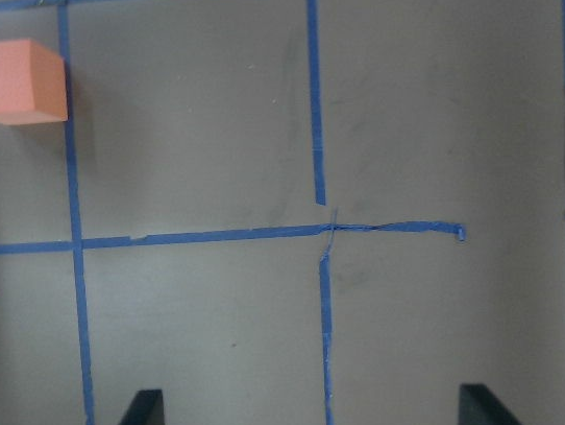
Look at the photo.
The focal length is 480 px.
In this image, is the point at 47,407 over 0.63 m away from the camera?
No.
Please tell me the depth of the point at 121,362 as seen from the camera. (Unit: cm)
48.1 cm.
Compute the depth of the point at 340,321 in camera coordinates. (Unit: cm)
47.3 cm.
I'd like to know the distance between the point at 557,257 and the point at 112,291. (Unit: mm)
433 mm.
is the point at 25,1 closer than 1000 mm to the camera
Yes.
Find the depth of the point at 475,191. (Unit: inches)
18.3 in.
